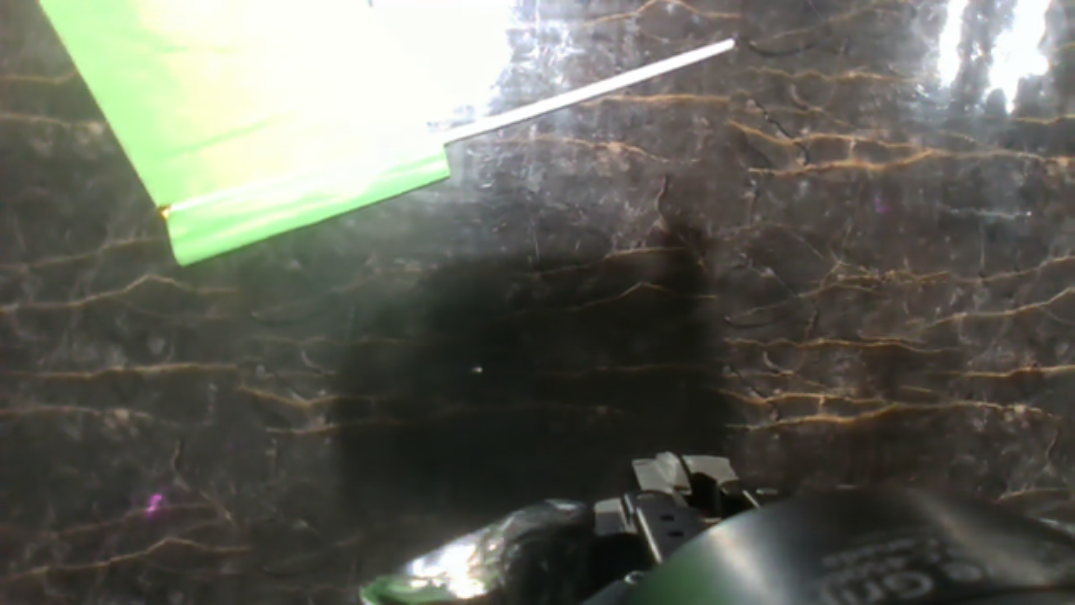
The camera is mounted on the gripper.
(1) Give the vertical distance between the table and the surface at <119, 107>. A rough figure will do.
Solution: 0 in
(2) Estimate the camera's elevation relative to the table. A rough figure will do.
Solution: 16 in
